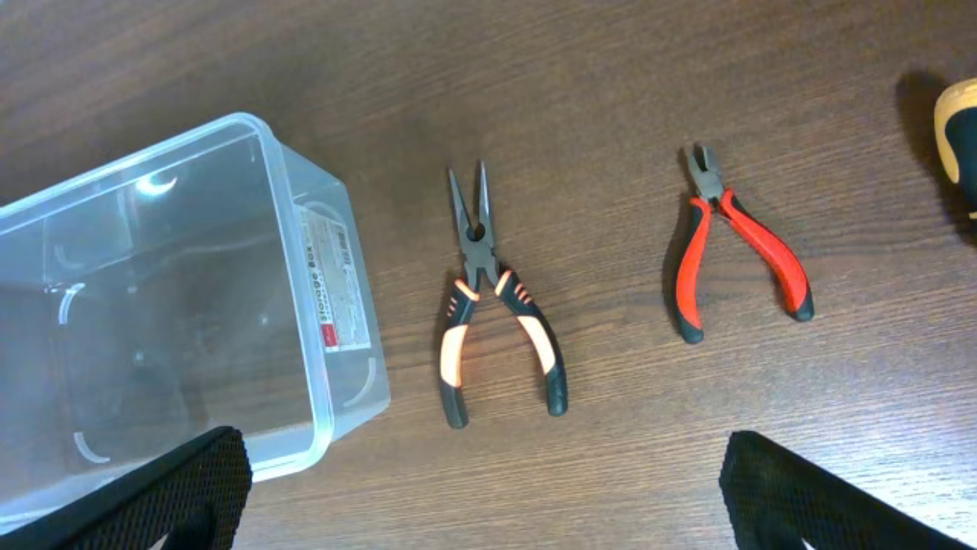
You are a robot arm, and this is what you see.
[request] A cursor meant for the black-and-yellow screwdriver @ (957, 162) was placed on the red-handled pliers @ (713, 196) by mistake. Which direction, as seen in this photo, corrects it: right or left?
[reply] right
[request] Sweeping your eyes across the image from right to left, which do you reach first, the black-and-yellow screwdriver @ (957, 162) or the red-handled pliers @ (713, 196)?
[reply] the black-and-yellow screwdriver
